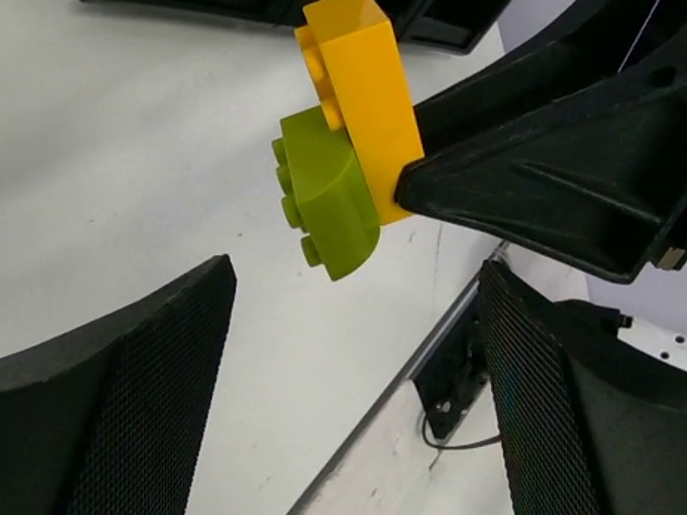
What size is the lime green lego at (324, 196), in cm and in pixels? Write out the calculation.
Physical size ≈ 5.0 cm
Edges: (295, 114), (351, 272)
Size in the image = √((351 − 295)² + (272 − 114)²) = 168 px
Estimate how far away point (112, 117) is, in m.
0.307
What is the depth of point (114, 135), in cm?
30.8
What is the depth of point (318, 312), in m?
0.425
